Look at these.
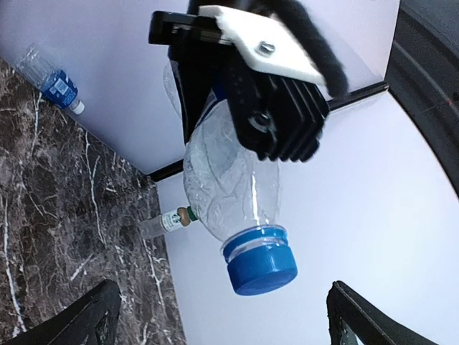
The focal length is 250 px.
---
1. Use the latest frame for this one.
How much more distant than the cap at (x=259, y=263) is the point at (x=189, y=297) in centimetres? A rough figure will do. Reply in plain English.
The depth offset of the point at (x=189, y=297) relative to the cap at (x=259, y=263) is 59 centimeters.
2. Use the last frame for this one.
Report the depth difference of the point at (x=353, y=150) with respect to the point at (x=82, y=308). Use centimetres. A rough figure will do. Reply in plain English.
The camera's distance to the point at (x=353, y=150) is greater than its distance to the point at (x=82, y=308) by 65 centimeters.
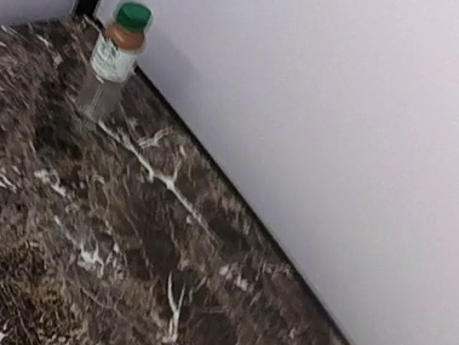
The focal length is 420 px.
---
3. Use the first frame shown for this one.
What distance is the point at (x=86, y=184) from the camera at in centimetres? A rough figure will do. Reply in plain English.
The depth of the point at (x=86, y=184) is 49 centimeters.
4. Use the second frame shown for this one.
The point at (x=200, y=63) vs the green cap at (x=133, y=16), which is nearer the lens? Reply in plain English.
Weighing the point at (x=200, y=63) against the green cap at (x=133, y=16) for camera distance, the nearer is the green cap at (x=133, y=16).
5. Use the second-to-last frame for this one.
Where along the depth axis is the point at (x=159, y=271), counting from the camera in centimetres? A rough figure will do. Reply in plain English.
Seen from the camera, the point at (x=159, y=271) lies at a depth of 64 centimeters.
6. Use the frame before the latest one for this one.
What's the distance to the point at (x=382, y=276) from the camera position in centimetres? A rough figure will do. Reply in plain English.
The point at (x=382, y=276) appears at a camera distance of 54 centimeters.
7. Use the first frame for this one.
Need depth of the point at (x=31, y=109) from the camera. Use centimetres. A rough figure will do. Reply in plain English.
The image puts the point at (x=31, y=109) at a depth of 38 centimeters.
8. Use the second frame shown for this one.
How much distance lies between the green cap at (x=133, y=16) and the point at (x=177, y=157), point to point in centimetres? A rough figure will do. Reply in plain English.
The green cap at (x=133, y=16) and the point at (x=177, y=157) are 22 centimeters apart.
